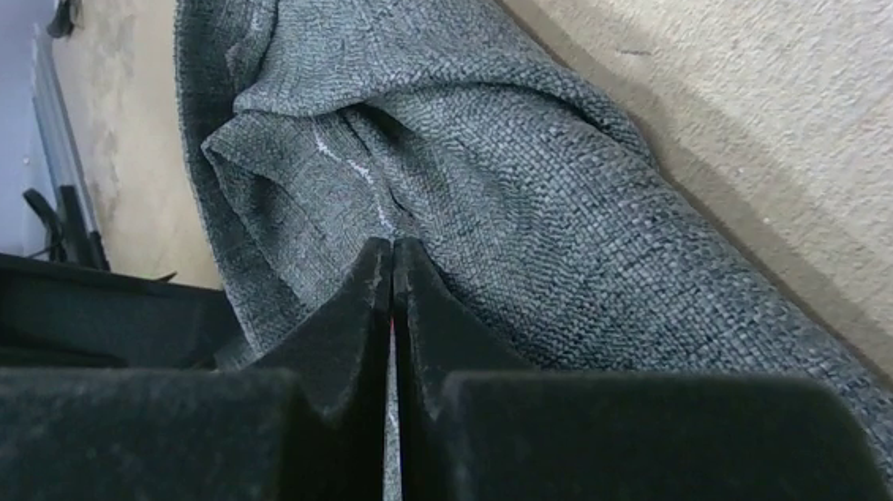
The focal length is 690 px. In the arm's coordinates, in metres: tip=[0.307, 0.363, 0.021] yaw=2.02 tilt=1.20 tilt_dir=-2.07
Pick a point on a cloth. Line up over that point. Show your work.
Cloth: at (389, 120)
Going straight down, the gripper lands at: (430, 247)
Gap right in the image ~ 0.007 m, after correcting for the viewing angle (in raw pixels, the point is left of the landing spot)
Gap up in the image ~ 0.028 m
Image right, in the arm's axes = (cos(yaw), sin(yaw)) = (cos(2.02), sin(2.02)) = (-0.434, 0.901)
Image up, in the arm's axes = (-sin(yaw), cos(yaw)) = (-0.901, -0.434)
Move = gap right * image right + gap up * image up = 0.007 * (-0.434, 0.901) + 0.028 * (-0.901, -0.434) = (-0.028, -0.006) m
Target = tip + move = (0.307, 0.363) + (-0.028, -0.006) = (0.279, 0.357) m
Distance to move = sqrt((-0.028)**2 + (-0.006)**2) = 0.029 m
Lined up before moving (within 0.02 m)? 0.029 >= 0.02, so no
